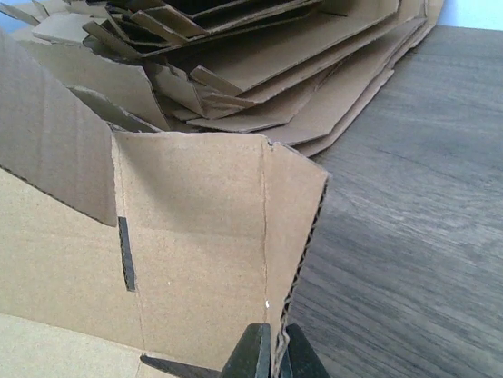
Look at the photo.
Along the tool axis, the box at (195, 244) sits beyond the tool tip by 1.4 inches.
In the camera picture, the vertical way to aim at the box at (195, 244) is up.
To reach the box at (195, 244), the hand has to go left.
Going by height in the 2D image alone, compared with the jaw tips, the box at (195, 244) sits higher.
